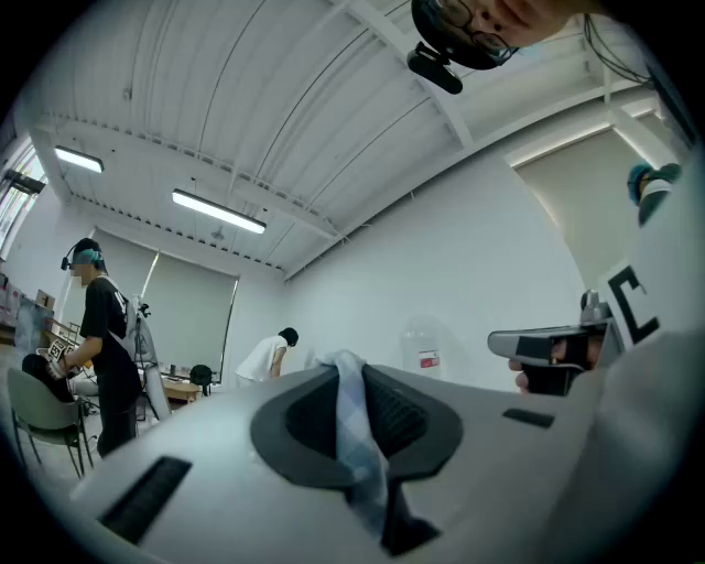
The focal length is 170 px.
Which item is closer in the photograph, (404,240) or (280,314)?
(404,240)

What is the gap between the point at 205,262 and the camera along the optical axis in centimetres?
270.8

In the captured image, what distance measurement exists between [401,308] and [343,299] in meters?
0.878

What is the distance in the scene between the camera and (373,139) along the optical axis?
4.322 feet

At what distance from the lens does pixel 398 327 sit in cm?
144.9

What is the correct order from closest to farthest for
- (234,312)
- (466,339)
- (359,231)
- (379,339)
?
(466,339), (379,339), (359,231), (234,312)

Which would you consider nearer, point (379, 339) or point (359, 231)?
point (379, 339)

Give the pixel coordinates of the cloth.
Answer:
(358, 435)

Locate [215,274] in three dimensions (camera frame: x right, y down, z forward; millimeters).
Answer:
(-2853, -141, 2899)

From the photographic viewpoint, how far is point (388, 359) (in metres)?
1.415

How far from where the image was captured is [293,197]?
76.56 inches

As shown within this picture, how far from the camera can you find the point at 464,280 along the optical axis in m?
1.131

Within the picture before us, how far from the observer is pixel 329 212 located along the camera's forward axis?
87.69 inches

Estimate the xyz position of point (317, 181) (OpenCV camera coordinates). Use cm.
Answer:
(-40.5, -118.9, 177.1)

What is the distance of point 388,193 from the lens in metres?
1.775

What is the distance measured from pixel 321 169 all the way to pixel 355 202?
0.620 metres

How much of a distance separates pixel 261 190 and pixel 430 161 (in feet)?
6.437

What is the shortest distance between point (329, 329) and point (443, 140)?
101.44 inches
